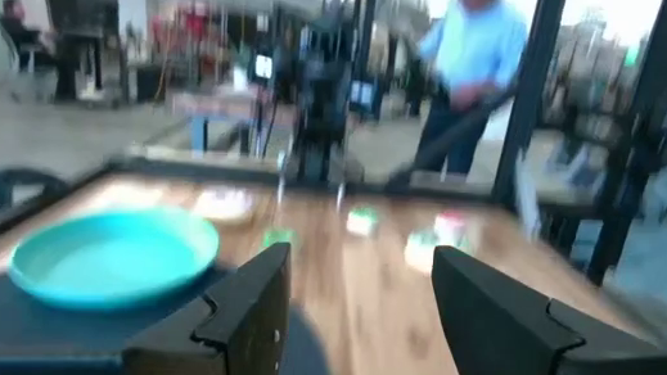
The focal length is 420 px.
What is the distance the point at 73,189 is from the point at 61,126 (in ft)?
12.910

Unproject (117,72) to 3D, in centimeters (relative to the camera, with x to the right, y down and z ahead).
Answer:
(-223.5, -118.9, 429.8)

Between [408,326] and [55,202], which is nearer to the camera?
[408,326]

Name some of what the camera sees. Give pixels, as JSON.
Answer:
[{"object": "blue shirt", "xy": [472, 48]}]

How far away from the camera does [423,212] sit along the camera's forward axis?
2.471 feet

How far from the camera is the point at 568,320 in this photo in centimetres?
6.8

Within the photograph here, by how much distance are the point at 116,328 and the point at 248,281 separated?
1.159 feet

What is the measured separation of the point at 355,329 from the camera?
1.333 feet

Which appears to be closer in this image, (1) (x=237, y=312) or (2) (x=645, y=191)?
(1) (x=237, y=312)

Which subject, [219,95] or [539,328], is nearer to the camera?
[539,328]

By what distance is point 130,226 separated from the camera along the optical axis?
53.2cm

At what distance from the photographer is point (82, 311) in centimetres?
38.1

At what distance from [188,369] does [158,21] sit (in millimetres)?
4710

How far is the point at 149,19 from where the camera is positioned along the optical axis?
4.108 m

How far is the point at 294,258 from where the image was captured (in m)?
0.533

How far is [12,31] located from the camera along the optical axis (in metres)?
4.041

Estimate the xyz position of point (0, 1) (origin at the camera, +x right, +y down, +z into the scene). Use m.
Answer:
(-3.161, -1.762, 3.940)

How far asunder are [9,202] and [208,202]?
0.905 ft
